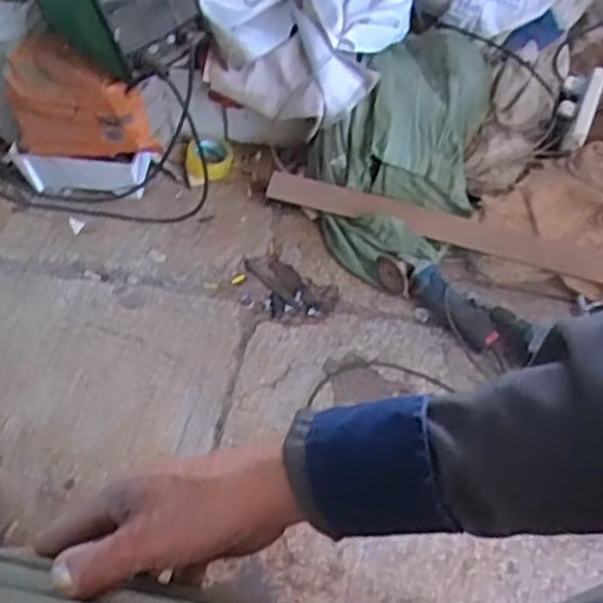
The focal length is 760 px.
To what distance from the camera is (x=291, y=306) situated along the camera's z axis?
5.516 ft

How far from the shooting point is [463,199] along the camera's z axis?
169.7cm

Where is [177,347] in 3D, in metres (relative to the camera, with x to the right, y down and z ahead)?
(-0.268, 0.099, 1.649)

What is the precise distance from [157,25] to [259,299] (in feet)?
2.024

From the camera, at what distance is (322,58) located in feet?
5.208

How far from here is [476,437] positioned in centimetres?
36.7

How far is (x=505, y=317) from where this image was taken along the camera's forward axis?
1576mm

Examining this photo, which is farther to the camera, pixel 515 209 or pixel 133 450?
pixel 515 209

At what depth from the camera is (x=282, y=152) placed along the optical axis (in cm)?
188.9

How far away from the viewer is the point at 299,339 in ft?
5.352

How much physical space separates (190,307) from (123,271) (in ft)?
0.661

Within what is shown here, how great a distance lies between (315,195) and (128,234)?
458 millimetres

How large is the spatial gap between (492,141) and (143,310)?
2.866 feet

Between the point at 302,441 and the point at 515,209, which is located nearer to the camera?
the point at 302,441

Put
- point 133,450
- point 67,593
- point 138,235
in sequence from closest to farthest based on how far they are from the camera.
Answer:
point 67,593, point 133,450, point 138,235

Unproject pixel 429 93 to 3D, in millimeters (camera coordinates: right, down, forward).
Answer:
(281, -458, 1656)

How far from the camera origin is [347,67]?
1.579 metres

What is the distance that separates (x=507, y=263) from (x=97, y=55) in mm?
1013

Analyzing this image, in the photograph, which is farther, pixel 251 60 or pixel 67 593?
pixel 251 60

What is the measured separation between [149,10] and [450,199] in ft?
2.470

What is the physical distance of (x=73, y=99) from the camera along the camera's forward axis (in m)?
1.628

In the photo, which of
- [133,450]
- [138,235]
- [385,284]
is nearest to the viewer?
[133,450]

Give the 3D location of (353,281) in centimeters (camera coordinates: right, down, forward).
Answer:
(11.6, -4.5, 169.7)
